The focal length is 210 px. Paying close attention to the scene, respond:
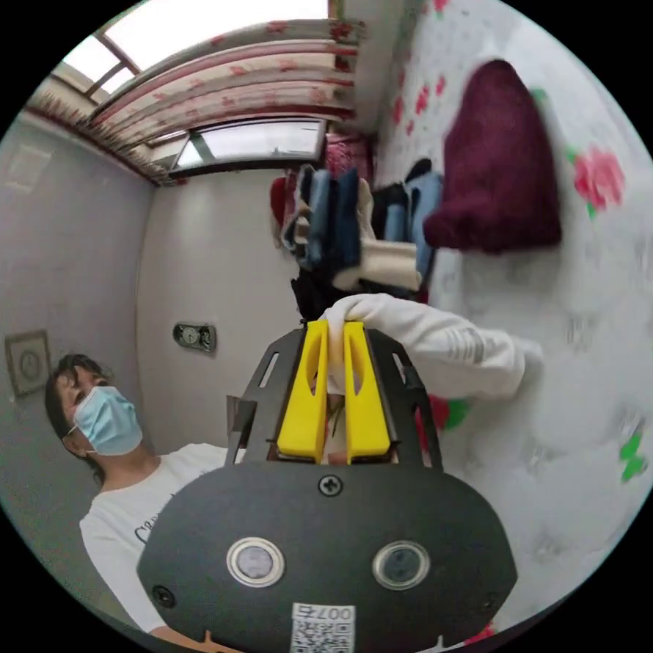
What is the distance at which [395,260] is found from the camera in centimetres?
50.0

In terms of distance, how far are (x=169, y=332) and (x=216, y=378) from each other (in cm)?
83.7

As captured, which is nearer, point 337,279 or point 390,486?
point 390,486

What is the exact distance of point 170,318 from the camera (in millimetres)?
2131

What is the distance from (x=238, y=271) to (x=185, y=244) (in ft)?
2.637

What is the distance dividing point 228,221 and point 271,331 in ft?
4.403

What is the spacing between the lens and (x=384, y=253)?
1.677 feet

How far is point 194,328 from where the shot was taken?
7.130 feet

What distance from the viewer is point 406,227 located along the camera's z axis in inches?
20.29

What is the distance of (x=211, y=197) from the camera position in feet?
6.341

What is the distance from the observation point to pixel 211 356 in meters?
2.243

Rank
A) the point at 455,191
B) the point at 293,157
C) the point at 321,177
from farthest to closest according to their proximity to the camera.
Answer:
1. the point at 293,157
2. the point at 321,177
3. the point at 455,191

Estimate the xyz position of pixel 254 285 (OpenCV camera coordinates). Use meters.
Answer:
(-0.779, -0.451, 2.146)

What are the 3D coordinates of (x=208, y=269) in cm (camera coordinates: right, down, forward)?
(-133.5, -64.5, 207.7)

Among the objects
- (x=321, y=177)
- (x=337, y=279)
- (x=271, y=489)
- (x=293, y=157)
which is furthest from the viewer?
(x=293, y=157)

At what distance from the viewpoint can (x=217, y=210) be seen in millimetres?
1961

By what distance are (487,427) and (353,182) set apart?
0.641 metres

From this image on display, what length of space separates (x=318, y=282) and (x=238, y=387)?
2.016m

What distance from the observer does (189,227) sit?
6.557ft

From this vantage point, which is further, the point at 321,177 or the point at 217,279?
the point at 217,279

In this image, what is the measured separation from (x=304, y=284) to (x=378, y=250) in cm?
37.3

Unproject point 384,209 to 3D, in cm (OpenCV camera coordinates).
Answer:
(16.8, -33.4, 52.6)
